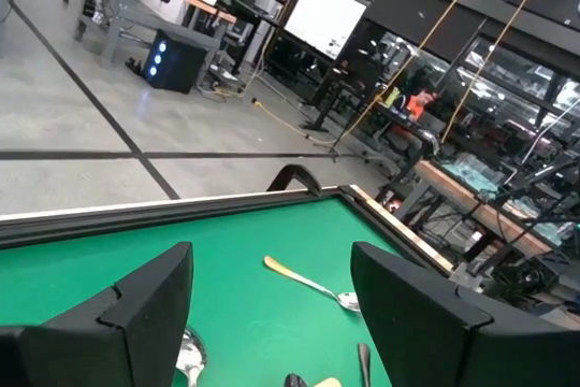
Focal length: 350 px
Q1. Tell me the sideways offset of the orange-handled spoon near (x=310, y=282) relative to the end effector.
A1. Right by 8.5 cm

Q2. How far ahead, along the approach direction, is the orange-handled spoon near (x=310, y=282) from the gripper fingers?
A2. 31.6 cm

